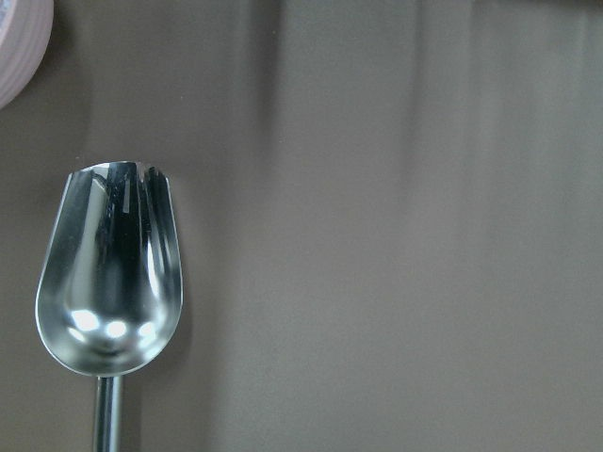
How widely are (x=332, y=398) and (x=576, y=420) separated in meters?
0.20

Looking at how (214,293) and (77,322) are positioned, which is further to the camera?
(214,293)

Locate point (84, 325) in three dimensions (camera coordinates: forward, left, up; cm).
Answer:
(29.6, 14.9, -6.9)

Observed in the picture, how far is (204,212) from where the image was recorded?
1.083ft

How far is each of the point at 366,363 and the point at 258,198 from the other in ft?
0.50

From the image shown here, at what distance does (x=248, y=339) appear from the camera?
337 mm

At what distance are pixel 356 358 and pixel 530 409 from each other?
146 mm

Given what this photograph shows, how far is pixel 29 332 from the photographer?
0.33 m

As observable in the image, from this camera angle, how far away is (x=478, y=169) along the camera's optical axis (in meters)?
0.33

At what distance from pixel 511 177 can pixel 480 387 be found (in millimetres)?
167

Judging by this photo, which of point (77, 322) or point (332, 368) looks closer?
point (77, 322)

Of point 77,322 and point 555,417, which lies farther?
point 555,417

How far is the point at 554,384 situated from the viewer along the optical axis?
0.35m

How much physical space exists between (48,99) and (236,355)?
0.24 meters

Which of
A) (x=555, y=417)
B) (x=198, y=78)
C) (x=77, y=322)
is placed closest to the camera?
(x=77, y=322)

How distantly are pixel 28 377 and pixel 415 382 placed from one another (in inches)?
11.78

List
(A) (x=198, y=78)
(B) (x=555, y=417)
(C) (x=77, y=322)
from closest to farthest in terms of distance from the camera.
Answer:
(C) (x=77, y=322)
(A) (x=198, y=78)
(B) (x=555, y=417)

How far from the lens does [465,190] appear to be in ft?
1.10

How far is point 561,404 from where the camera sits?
346 millimetres

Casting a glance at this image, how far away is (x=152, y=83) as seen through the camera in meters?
0.32

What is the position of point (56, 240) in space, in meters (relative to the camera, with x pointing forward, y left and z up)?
(0.300, 0.170, -0.011)

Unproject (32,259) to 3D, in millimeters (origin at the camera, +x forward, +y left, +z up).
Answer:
(329, 204, -26)

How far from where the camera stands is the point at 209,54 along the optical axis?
323 millimetres
